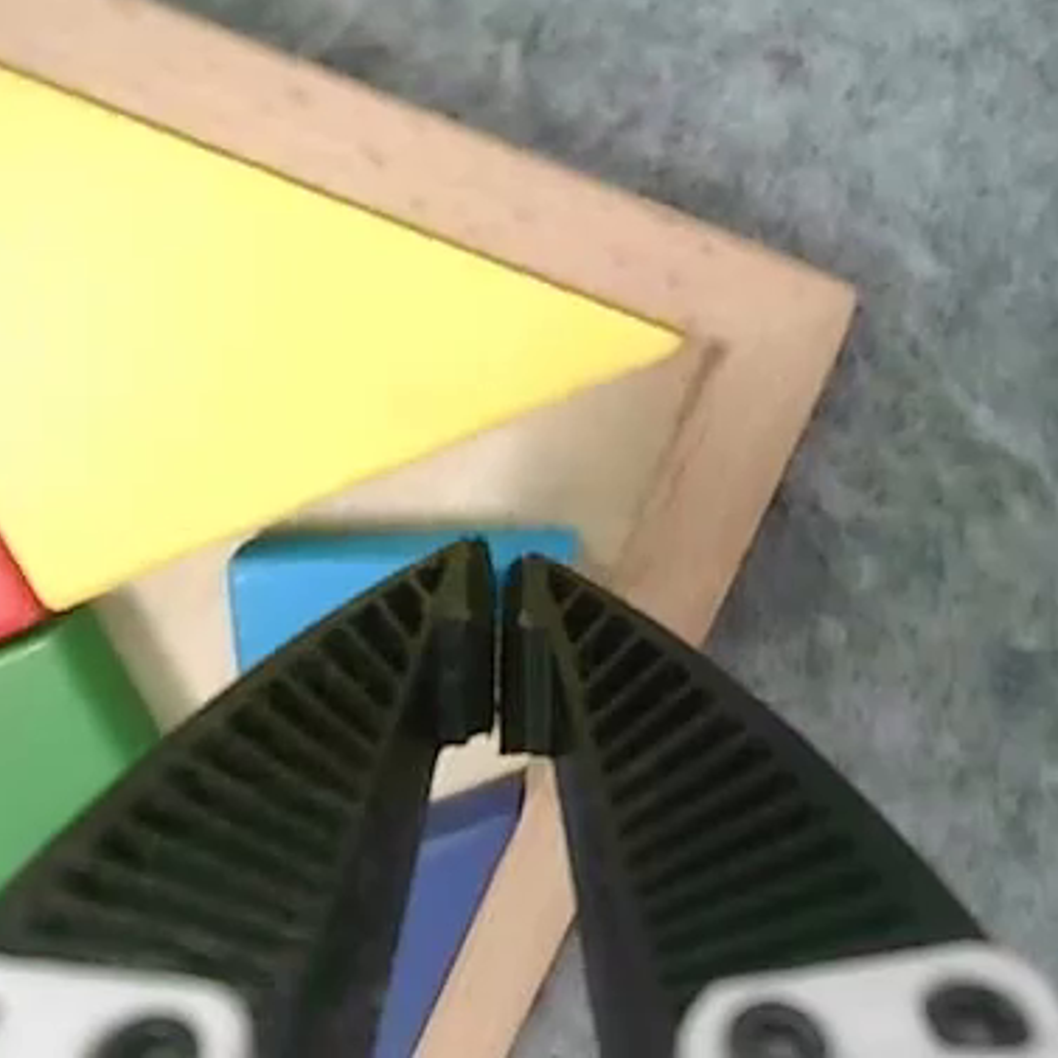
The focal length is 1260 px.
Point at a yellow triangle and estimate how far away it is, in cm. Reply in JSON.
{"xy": [164, 343], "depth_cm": 12.4}
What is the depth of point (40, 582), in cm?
12.9
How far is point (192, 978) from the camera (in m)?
0.076
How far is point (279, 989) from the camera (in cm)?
7.7
